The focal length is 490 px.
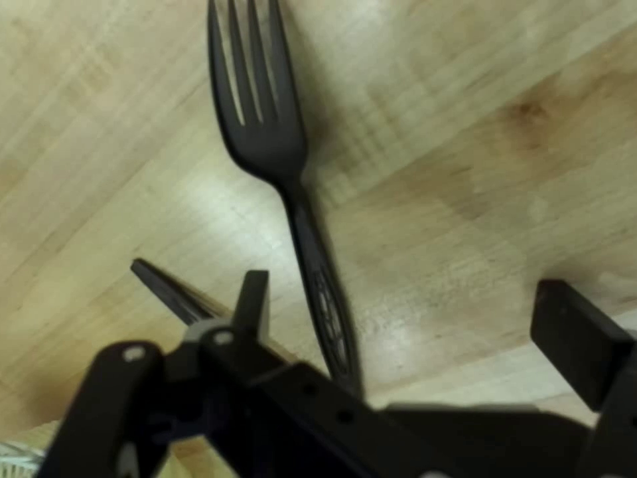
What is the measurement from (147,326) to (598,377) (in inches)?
6.95

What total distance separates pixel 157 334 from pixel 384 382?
104mm

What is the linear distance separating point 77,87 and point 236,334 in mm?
103

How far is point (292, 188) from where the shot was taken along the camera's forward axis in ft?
0.502

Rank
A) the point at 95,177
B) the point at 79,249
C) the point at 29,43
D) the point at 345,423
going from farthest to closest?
the point at 79,249 → the point at 95,177 → the point at 29,43 → the point at 345,423

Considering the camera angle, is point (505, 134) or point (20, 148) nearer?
point (505, 134)

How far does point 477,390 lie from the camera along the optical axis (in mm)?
188

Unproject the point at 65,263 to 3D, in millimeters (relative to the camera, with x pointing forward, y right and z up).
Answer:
(210, -109, -11)

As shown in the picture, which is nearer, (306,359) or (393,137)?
(393,137)

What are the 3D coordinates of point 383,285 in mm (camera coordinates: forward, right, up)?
(172, 23, -17)

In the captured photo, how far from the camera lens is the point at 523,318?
164 mm

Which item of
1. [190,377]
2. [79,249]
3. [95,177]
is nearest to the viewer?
[190,377]

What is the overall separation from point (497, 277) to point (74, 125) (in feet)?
0.497

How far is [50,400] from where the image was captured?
0.282 m

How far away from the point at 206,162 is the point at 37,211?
0.278 ft

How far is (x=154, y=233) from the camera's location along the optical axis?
0.613 ft

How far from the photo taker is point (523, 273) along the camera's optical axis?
0.154 m

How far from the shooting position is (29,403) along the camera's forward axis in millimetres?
291

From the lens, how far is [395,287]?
0.560 ft

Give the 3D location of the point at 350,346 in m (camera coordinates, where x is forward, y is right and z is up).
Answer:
(0.191, 0.012, -0.042)

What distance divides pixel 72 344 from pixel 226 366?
0.178 meters

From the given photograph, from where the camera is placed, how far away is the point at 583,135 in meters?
0.127

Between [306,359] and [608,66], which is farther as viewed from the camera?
[306,359]
